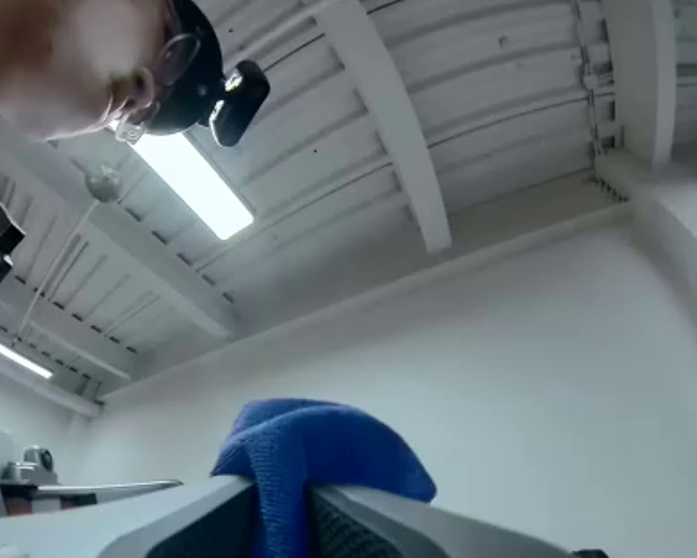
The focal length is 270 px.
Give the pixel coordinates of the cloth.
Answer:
(315, 448)

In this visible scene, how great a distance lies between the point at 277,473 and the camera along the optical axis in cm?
7.4

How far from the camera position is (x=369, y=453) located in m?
0.095

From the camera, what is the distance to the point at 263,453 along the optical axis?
7.8 centimetres

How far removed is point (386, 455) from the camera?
9.8 centimetres

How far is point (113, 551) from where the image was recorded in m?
0.023
